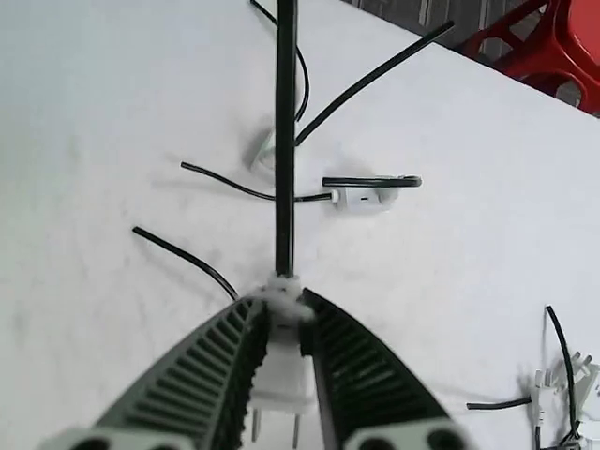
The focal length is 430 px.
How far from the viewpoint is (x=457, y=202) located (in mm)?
399

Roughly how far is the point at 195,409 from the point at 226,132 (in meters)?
0.28

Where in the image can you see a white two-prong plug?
(280, 374)

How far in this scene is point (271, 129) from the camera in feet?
1.15

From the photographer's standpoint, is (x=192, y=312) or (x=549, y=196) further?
(x=549, y=196)

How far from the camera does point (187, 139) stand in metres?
0.33

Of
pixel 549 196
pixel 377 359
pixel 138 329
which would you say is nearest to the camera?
pixel 377 359

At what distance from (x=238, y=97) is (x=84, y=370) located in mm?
229

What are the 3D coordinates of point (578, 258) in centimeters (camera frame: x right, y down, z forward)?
(29.6, 3.9, 43.9)

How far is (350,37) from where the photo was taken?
0.38 m

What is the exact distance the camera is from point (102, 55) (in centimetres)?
31.3

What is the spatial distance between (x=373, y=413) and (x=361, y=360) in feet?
0.05

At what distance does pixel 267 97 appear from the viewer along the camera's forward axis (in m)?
0.35

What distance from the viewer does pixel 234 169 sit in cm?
33.7

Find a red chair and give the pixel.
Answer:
[553, 46]

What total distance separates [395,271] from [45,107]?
29.8 cm

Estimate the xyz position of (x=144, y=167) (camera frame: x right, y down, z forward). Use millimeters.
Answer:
(-108, -39, 314)

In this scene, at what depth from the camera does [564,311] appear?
0.42m
